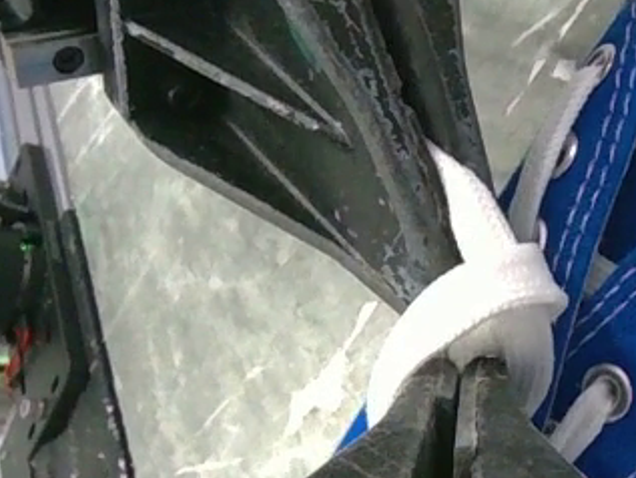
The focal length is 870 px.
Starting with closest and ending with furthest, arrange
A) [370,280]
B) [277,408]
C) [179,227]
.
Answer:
1. [370,280]
2. [277,408]
3. [179,227]

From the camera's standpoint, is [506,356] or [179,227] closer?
[506,356]

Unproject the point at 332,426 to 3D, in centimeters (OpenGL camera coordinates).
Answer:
(0.5, -5.8, -27.4)

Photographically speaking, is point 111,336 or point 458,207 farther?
point 111,336

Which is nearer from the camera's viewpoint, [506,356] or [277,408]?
[506,356]

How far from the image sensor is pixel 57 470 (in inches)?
18.01

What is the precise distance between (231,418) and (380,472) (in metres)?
0.242

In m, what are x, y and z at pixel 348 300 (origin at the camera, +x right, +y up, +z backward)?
(0.010, -0.019, -0.280)

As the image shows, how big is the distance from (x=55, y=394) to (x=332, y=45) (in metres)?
0.360

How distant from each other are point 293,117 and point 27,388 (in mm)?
383

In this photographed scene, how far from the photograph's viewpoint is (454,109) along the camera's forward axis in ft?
0.458

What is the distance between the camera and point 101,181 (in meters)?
0.493

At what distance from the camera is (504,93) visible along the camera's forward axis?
23.4cm

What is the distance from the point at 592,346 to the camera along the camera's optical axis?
0.137 m

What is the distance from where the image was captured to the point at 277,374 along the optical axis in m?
0.306

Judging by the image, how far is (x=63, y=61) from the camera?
0.581 ft

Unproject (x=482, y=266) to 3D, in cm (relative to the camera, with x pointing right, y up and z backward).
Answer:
(2.6, -0.4, -13.4)

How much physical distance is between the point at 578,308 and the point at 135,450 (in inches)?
11.42

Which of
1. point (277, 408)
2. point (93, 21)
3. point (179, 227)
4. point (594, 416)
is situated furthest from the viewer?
point (179, 227)

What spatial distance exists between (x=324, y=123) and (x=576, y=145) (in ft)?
0.141

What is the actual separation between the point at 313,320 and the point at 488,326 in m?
0.163

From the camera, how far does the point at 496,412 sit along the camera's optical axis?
10.9cm

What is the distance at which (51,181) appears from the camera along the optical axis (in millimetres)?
560
